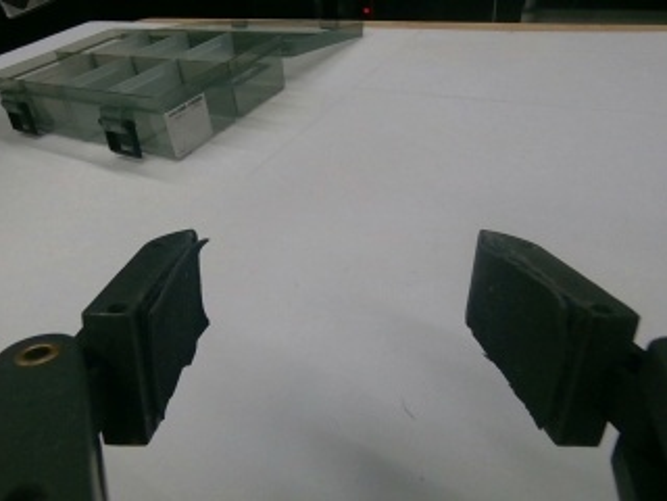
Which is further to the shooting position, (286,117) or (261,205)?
(286,117)

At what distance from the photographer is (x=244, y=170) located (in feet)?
0.857

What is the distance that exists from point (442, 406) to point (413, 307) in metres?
0.040

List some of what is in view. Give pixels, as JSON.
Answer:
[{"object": "open smoky-grey organiser box", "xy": [161, 88]}]

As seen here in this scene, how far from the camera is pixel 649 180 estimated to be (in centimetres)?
22.3

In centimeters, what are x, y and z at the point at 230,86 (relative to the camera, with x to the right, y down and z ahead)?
(-6.8, -10.8, 29.4)

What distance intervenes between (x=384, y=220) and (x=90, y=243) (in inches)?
5.73

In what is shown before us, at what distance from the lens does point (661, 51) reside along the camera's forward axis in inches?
13.54

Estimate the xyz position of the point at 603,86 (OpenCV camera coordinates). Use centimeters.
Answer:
(17.4, -10.6, 30.6)

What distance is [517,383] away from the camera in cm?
8.8

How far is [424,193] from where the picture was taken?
0.228m

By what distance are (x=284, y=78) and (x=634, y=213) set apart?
251 millimetres

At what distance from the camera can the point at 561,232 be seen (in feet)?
0.649

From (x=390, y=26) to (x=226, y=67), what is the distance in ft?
0.793

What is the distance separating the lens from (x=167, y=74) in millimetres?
304

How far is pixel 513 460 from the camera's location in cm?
12.7

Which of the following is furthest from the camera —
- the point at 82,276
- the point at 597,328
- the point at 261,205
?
the point at 261,205

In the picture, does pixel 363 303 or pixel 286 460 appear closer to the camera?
pixel 286 460
